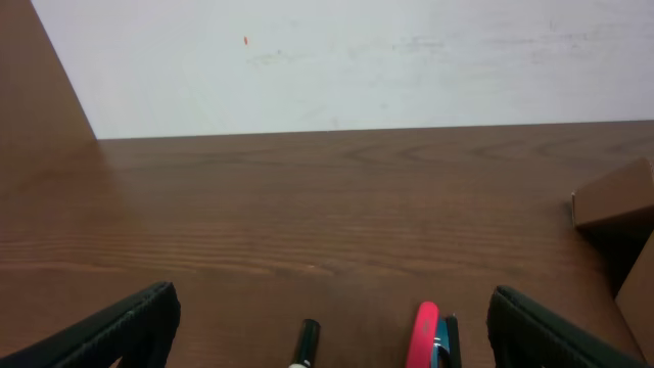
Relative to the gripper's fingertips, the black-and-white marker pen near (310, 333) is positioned fifteen millimetres left, one hundred forty-four millimetres down and one hundred eight millimetres forward.
